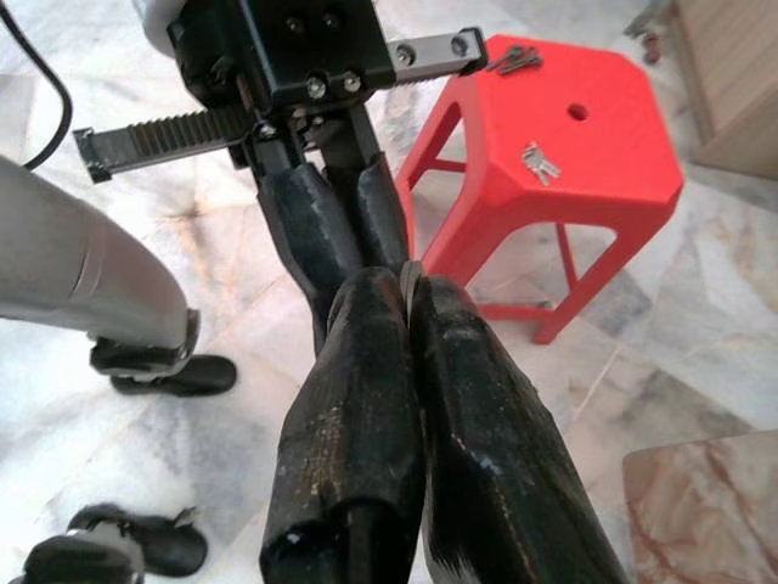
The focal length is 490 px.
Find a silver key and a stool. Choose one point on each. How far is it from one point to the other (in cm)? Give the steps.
Silver key: pixel (533, 157), depth ≈ 57.1 cm
Stool: pixel (585, 106), depth ≈ 62.3 cm
Gap in the image plane ≈ 11.4 cm
Depth gap = 62.3 - 57.1 = 5.2 cm
Distance = √(gap in the image plane² + depth gap²) = √(11.4² + 5.2²) = 12.5 cm
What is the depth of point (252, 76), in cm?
12.3
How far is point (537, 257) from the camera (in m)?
0.994
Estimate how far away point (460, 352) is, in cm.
6.6
